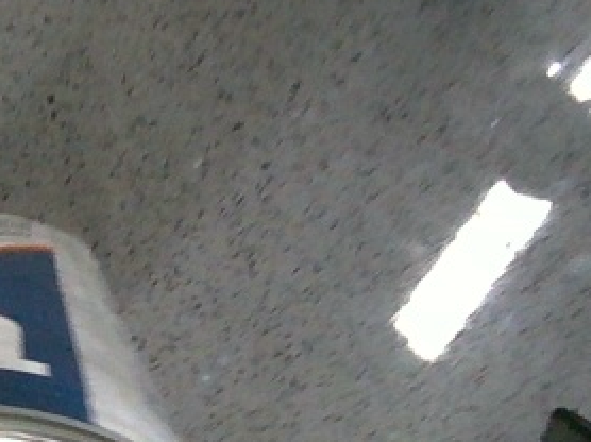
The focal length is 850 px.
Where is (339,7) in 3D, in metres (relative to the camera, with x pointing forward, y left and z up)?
(0.309, -0.014, 0.075)

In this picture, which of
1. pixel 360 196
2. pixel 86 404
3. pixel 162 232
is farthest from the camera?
pixel 360 196

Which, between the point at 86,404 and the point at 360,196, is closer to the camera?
the point at 86,404

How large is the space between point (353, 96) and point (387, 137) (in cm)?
2.0

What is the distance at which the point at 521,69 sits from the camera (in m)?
0.333

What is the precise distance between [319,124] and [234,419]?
11.1 cm

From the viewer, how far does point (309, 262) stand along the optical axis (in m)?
0.314

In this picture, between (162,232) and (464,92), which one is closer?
(162,232)

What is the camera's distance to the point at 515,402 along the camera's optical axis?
346mm

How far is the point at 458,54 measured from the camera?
12.79 inches

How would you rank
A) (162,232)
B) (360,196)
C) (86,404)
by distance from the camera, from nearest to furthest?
(86,404), (162,232), (360,196)

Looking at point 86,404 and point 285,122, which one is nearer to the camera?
point 86,404

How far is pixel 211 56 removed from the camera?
0.971 ft

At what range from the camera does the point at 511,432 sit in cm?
34.6

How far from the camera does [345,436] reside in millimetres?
325

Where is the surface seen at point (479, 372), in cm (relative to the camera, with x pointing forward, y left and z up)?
(34.0, -6.9, -5.9)

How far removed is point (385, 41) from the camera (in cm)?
31.6

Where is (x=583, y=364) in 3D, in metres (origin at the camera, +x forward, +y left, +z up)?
(0.353, -0.111, -0.057)

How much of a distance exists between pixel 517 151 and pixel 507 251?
0.123 ft

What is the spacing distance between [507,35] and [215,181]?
0.396 feet

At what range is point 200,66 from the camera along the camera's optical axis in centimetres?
29.5

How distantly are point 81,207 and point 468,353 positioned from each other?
0.518ft

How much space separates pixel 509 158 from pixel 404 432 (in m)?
0.110
